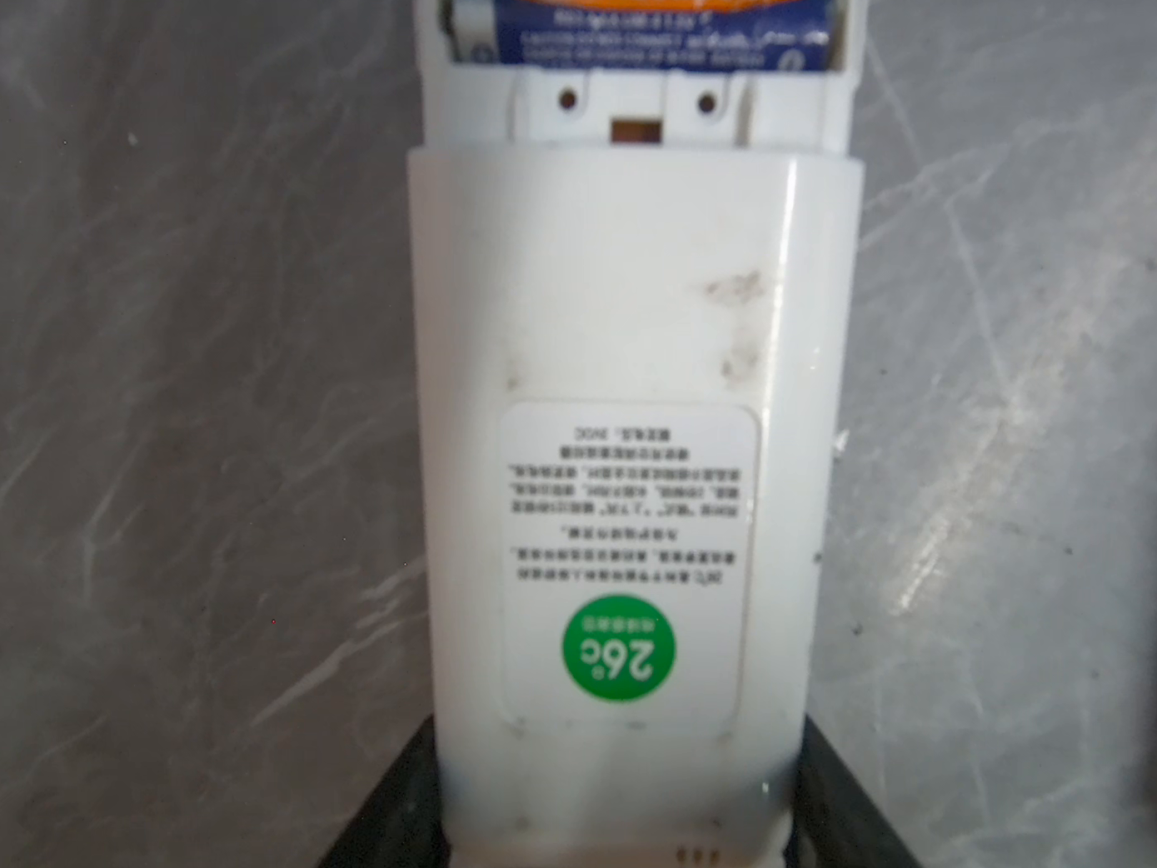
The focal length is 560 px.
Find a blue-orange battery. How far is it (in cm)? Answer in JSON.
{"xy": [551, 21], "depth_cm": 6.3}
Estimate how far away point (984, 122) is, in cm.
7.3
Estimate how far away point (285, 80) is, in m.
0.086
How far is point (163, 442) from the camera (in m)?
0.104
